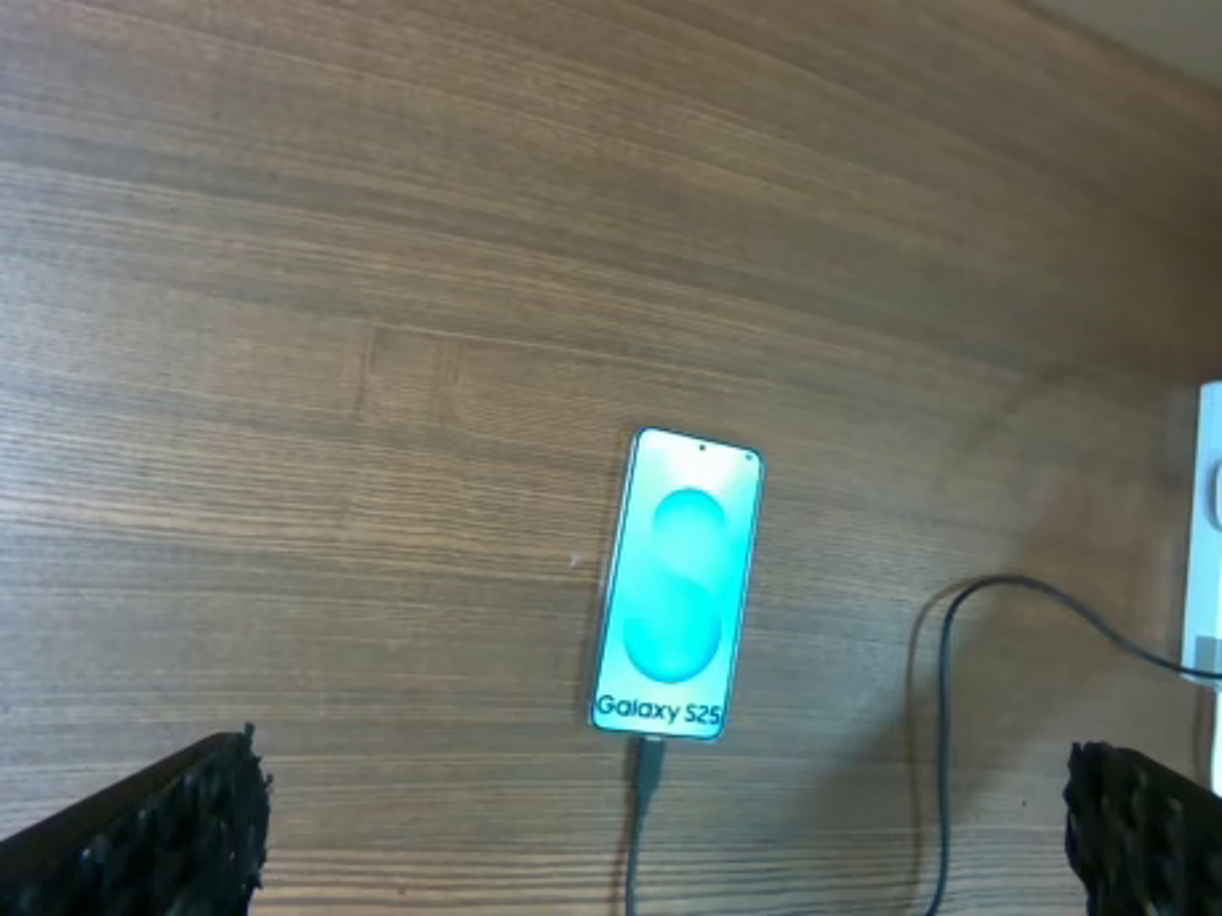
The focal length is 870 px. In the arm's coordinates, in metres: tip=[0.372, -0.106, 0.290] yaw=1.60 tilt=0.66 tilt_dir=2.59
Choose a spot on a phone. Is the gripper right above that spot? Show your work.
Phone: at (696, 477)
Where the gripper would land: (404, 608)
Error right in the picture ≈ 0.135 m
Error up in the picture ≈ 0.062 m
Picture right, in the arm's axes = (cos(yaw), sin(yaw)) = (cos(1.60), sin(1.60)) = (-0.029, 1.000)
Picture up, in the arm's axes = (-sin(yaw), cos(yaw)) = (-1.000, -0.029)
Move = error right × picture right + error up × picture up = 0.135 × (-0.029, 1.000) + 0.062 × (-1.000, -0.029) = (-0.066, 0.133) m
Goal = tip + move = (0.372, -0.106) + (-0.066, 0.133) = (0.306, 0.027) m
Length of the move = √((-0.066)² + 0.133²) = 0.148 m
Lined up (within 0.02 m)? 0.148 ≥ 0.02, so no
